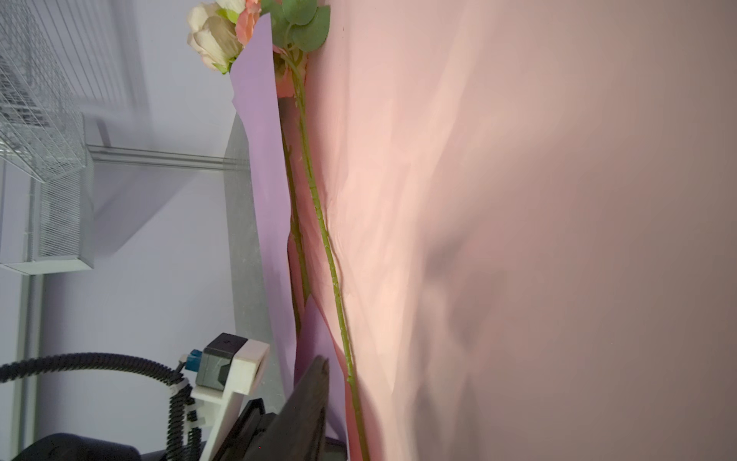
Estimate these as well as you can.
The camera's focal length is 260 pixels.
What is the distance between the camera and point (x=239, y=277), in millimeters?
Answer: 646 millimeters.
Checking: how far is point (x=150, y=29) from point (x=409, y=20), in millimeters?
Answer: 517 millimeters.
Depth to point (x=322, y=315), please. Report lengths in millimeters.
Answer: 260 millimeters.
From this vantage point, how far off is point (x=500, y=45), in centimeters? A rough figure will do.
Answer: 11 centimeters.
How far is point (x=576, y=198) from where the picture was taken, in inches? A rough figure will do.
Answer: 4 inches.
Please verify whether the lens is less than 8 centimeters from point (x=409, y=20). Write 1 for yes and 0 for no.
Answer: 0
